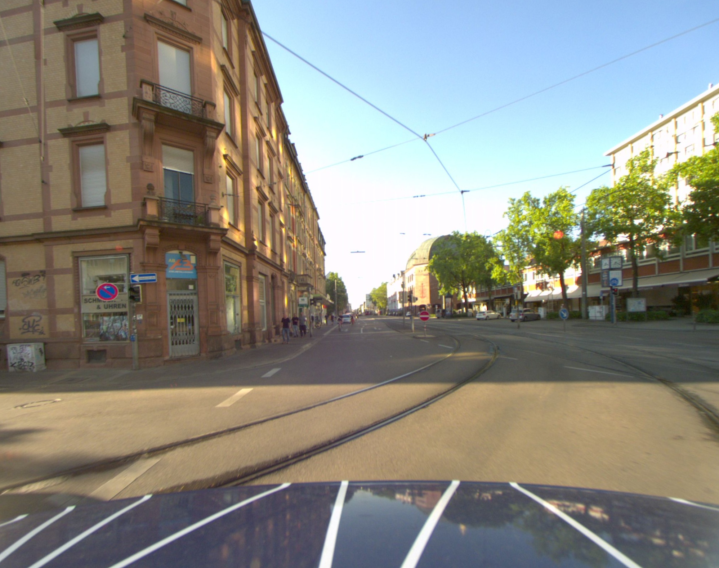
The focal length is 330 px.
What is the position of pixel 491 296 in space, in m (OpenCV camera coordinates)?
(23.07, 2.45, 59.22)

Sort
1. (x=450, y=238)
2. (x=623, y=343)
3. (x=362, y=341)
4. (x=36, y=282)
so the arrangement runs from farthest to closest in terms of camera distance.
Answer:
(x=450, y=238) > (x=362, y=341) > (x=623, y=343) > (x=36, y=282)

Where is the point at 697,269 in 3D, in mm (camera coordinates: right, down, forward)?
(27682, -1017, 28586)

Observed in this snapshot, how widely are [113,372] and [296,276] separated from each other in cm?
1767

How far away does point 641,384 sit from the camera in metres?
7.20

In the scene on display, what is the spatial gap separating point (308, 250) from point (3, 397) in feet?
104

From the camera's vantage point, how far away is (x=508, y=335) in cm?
2085

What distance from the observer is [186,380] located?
9.30 m

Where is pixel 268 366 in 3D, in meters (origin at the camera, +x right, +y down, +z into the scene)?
(-3.17, 2.85, 10.95)

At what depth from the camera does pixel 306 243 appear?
121ft

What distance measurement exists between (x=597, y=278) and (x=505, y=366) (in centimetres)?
3809

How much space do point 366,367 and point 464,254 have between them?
6119 centimetres

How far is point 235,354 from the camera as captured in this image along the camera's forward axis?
44.0 feet

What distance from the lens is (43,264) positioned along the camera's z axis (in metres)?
11.5

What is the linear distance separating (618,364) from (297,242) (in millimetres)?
25180

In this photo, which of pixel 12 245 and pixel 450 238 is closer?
pixel 12 245

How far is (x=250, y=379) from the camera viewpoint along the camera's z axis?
884 cm

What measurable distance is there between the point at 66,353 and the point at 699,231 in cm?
3595

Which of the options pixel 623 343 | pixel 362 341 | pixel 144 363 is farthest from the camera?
pixel 362 341

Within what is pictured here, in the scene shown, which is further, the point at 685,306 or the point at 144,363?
the point at 685,306

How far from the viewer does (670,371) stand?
8346mm

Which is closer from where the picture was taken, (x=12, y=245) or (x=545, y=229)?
(x=12, y=245)

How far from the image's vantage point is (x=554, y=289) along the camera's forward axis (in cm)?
4801
